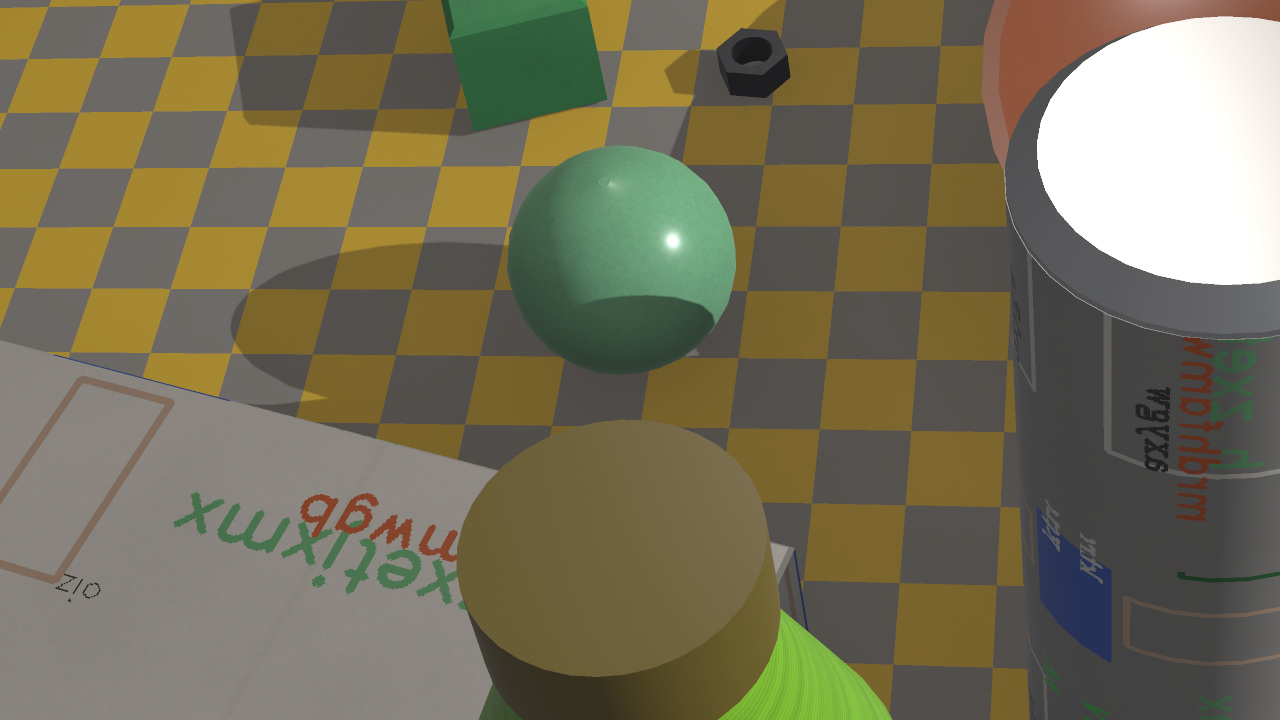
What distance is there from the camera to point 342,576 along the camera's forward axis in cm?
42.0

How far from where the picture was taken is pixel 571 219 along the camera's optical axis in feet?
1.47

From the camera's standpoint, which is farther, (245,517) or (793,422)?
(793,422)

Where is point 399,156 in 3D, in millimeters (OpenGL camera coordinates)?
(-49, 41, -521)

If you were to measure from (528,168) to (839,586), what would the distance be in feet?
0.40

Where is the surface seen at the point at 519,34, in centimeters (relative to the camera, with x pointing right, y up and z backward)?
(-2.4, 6.4, -50.3)

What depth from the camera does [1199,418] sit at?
309 millimetres

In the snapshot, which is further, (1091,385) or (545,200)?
(545,200)

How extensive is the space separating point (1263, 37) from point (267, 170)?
0.837ft

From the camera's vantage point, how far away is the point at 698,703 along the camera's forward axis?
0.24 m

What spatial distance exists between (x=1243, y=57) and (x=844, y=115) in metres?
0.20

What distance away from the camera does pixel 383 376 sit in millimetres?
483

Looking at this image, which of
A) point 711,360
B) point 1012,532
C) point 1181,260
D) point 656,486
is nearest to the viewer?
point 656,486

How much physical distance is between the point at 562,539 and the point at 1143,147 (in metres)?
0.10

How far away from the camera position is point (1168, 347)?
0.985 feet

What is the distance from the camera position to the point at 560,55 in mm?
509

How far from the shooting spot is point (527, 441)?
18.44 inches

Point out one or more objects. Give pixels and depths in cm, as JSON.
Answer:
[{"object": "ball", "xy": [621, 260], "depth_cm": 44.4}]
